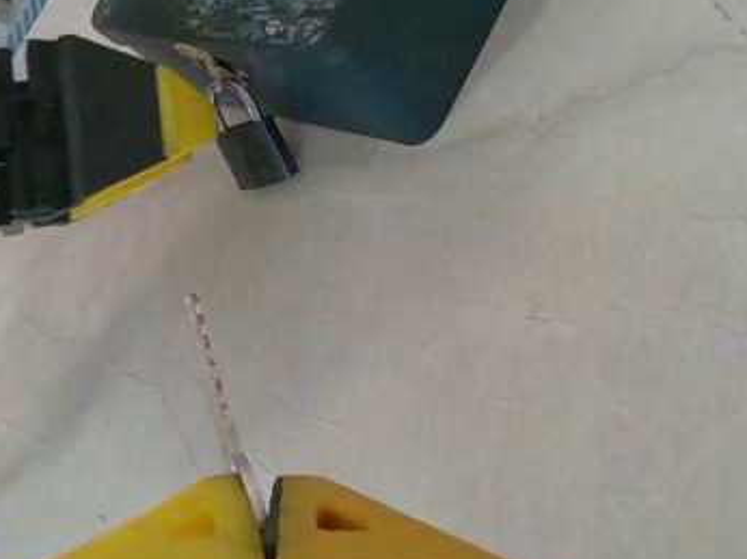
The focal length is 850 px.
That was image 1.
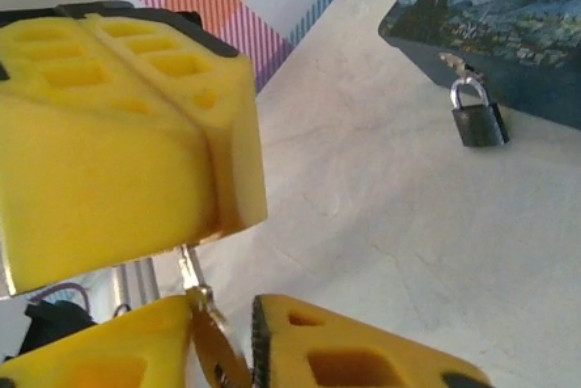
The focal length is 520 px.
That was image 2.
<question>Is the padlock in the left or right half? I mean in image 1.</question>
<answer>Left</answer>
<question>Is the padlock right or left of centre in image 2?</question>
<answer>Right</answer>
